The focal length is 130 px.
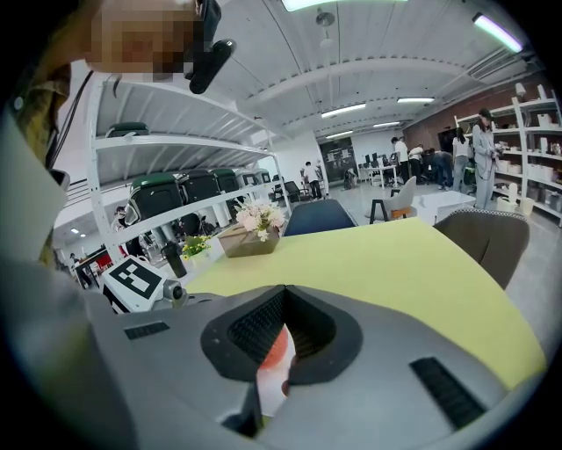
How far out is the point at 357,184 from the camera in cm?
553.9

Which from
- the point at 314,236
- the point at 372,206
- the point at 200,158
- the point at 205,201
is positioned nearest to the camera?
the point at 314,236

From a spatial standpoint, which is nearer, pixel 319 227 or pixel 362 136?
pixel 319 227

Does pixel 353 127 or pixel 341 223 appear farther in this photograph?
pixel 353 127

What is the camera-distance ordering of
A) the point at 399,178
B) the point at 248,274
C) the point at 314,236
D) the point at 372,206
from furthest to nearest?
the point at 399,178 > the point at 372,206 > the point at 314,236 > the point at 248,274

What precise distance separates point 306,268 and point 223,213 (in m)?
3.814

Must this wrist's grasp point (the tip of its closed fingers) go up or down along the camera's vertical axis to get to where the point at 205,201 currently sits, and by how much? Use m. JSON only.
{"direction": "up", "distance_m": 0.178}

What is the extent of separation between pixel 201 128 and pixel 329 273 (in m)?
1.815

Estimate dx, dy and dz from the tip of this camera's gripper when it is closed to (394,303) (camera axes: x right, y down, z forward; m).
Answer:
(0.194, 0.087, 0.059)

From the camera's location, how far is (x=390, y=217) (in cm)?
108.8

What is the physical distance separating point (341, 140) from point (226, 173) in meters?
5.618

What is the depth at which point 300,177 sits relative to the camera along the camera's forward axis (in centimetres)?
518.8

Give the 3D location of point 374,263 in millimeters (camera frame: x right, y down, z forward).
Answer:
(214, 100, 274)

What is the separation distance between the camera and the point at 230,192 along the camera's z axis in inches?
39.07

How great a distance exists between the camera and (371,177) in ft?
16.094

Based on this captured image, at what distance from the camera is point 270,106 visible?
2.697m

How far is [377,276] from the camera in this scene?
23.5cm

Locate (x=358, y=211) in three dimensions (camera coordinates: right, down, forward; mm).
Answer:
(1703, -226, 2827)

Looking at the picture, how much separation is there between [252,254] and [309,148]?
5339mm

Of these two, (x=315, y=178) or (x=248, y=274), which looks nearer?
(x=248, y=274)

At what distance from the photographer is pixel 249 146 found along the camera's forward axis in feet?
7.045

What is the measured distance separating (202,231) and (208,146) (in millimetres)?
2300

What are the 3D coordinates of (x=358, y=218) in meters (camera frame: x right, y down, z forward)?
(1.512, -0.057, 2.513)

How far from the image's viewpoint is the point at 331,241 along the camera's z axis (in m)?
0.431

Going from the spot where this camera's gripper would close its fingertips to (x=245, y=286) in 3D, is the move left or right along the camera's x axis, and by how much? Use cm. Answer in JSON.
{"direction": "left", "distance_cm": 9.8}

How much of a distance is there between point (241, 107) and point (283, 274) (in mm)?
3253

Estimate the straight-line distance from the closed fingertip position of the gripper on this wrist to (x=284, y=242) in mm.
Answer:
412
